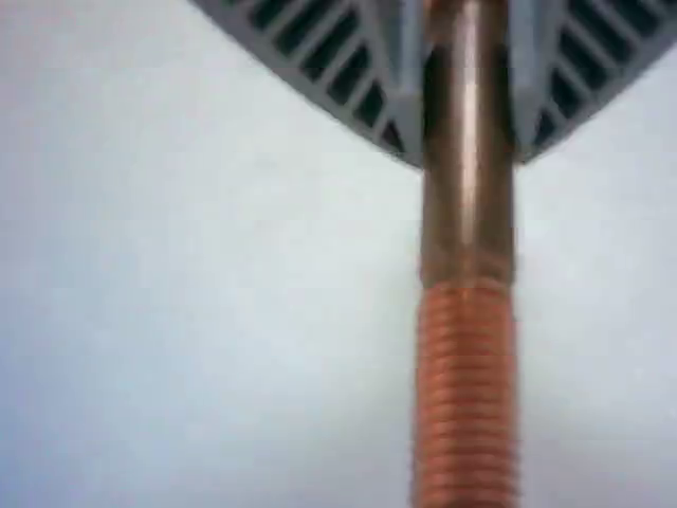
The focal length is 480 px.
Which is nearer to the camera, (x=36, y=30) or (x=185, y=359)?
(x=36, y=30)

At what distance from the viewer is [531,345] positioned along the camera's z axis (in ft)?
0.59

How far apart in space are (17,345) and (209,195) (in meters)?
0.11

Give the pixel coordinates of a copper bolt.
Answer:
(464, 349)

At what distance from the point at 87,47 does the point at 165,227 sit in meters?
0.06

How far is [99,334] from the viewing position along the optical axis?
19.5 cm

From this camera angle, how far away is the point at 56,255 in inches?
7.03

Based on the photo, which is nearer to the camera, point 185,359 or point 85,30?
point 85,30

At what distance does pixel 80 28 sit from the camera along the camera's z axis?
0.14 m

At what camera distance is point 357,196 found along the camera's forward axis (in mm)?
160

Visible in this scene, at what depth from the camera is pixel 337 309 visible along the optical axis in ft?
0.59

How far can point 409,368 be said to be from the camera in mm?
191

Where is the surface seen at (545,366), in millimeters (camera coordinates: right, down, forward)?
(80, 43, 186)

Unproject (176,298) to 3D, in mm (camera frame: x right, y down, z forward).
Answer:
(-62, 17, 184)

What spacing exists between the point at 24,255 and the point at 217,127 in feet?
0.30

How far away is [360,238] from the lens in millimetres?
167

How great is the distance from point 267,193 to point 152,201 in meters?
0.04
